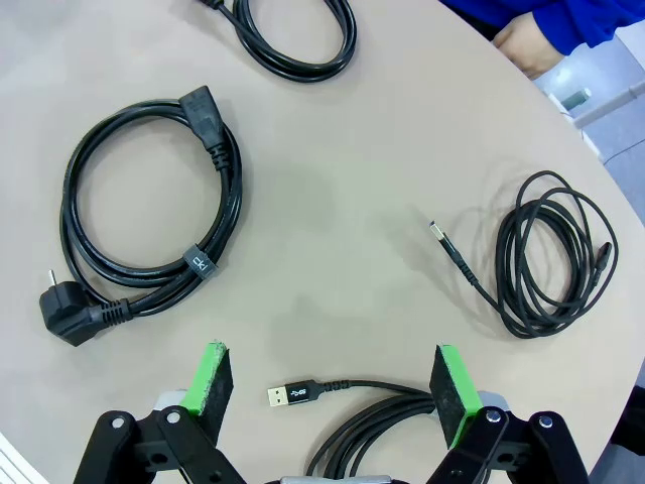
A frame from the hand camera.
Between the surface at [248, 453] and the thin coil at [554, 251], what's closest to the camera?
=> The surface at [248, 453].
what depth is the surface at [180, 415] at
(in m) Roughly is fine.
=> 0.09 m.
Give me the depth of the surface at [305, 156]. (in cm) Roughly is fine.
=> 27 cm.
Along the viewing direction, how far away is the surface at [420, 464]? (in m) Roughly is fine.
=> 0.26 m.
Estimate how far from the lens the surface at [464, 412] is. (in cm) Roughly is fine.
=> 10 cm.
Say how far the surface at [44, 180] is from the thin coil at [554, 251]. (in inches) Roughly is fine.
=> 18 in.
